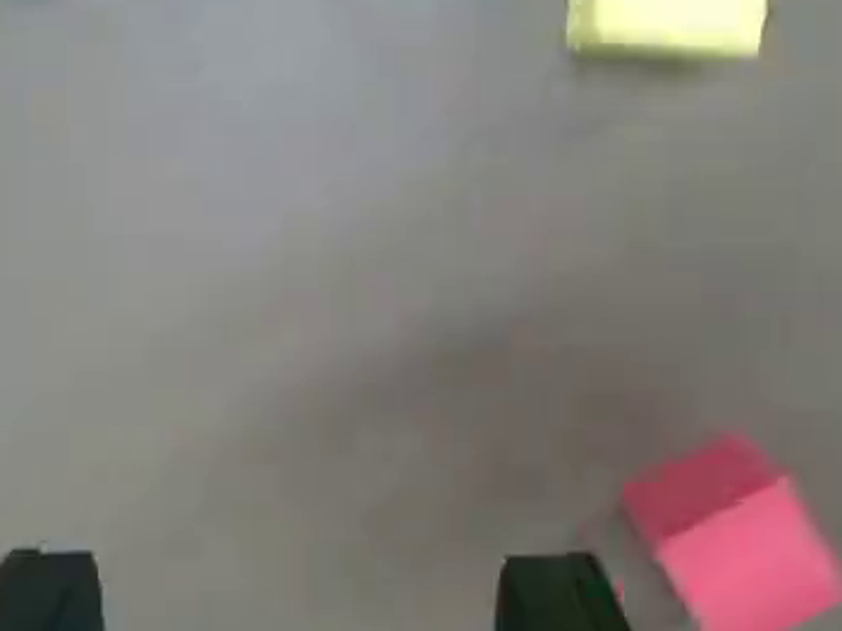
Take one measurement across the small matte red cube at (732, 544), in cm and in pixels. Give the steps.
True size ~ 6.1 cm
Edges: (672, 580), (802, 503)
Apparent size = sqrt((802 - 672)**2 + (580 - 503)**2) = 151 px
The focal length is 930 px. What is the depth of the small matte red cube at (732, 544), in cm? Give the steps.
Depth = focal length * true size / apparent size = 930 * 6.1 / 151 = 37.6 cm
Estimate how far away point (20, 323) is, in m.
0.421
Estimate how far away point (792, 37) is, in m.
0.396
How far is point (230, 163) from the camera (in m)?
0.408
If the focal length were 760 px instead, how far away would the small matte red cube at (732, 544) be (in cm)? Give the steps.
Depth = focal length * true size / apparent size = 760 * 6.1 / 151 = 30.7 cm
